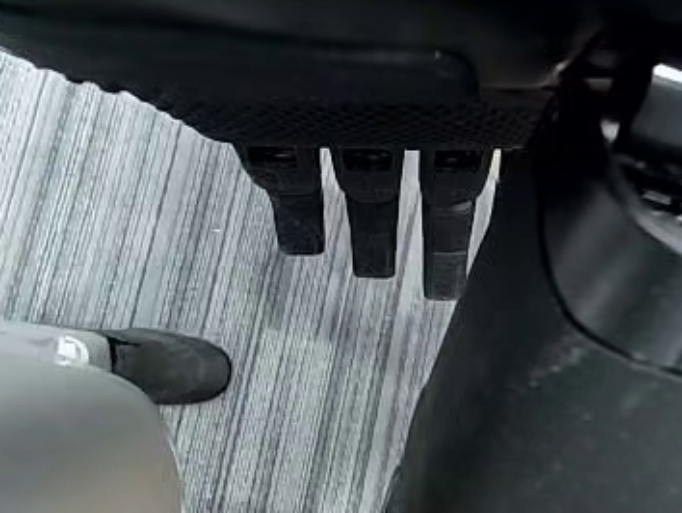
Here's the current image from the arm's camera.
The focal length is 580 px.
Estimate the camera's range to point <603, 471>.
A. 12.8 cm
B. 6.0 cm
B. 6.0 cm
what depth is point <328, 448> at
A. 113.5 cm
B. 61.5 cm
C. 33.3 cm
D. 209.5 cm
B. 61.5 cm
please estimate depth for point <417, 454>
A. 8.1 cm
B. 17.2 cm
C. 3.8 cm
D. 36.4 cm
A. 8.1 cm
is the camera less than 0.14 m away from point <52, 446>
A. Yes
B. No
B. No
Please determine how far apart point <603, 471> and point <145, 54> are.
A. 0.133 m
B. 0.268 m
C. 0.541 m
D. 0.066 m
D. 0.066 m
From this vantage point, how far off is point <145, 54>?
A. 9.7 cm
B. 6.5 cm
B. 6.5 cm
